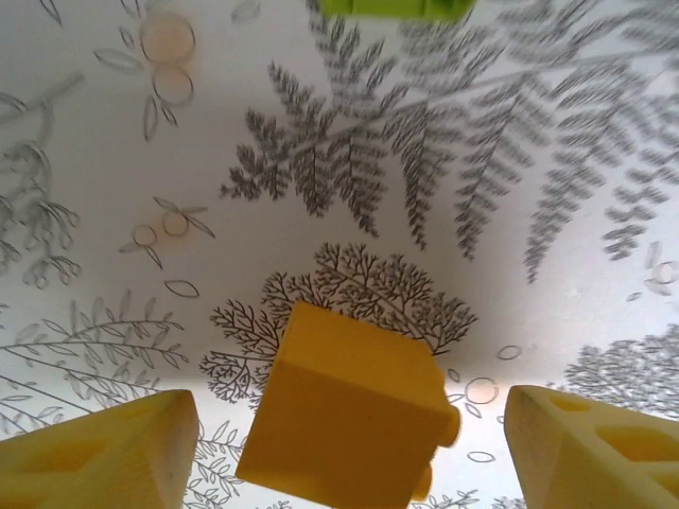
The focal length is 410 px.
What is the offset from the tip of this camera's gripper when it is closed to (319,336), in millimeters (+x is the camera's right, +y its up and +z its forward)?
(-7, 15, 3)

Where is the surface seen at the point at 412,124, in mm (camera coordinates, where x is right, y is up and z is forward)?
(17, 31, 99)

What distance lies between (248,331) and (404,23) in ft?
0.283

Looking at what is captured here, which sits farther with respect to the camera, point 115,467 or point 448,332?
point 448,332

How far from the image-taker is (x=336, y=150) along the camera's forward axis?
0.332ft

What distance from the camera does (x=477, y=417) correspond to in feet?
0.391

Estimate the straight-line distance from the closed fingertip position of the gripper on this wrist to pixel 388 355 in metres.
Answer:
0.015

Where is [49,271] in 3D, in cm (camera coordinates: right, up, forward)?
(-7.9, -0.5, 11.0)

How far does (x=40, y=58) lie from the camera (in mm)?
97

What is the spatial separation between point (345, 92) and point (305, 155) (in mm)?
18

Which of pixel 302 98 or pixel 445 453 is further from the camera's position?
pixel 445 453

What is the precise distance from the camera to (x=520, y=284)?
109mm

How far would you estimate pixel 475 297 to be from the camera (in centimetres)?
11.0

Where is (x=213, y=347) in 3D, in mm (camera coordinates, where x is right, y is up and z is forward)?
(-36, -26, 115)

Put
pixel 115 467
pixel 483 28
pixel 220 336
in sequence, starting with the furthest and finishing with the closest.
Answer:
pixel 220 336 → pixel 483 28 → pixel 115 467

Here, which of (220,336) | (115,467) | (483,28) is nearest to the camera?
(115,467)

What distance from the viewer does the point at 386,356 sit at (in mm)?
98

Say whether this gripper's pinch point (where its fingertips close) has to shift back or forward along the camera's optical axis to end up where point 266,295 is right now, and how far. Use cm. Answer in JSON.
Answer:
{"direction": "forward", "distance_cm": 1.7}

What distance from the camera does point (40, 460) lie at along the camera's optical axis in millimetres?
67

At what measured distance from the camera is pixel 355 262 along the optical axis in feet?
0.355

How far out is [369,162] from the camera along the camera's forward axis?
10.2 cm

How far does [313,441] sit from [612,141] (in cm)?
9.9

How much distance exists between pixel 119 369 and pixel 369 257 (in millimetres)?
79

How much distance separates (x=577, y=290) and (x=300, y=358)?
0.076 meters

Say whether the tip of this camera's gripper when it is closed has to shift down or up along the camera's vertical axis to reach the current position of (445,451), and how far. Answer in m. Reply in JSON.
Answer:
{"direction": "down", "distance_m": 0.024}

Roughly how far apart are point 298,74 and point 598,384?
116 millimetres
